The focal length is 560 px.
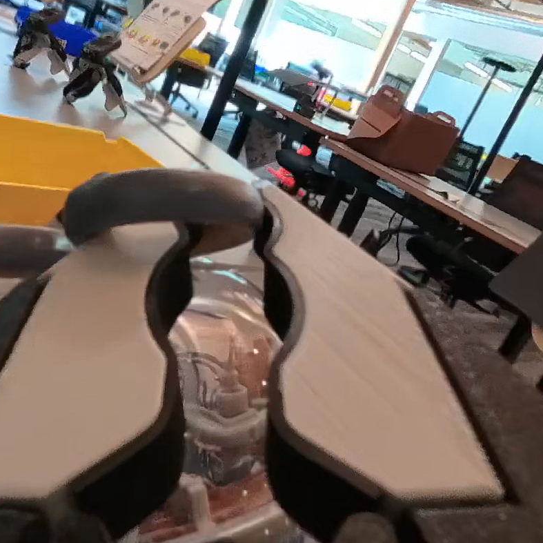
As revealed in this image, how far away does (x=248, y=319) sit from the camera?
0.911 ft

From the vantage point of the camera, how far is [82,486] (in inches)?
2.56

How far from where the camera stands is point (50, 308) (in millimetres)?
89

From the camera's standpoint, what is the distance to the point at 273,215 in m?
0.12
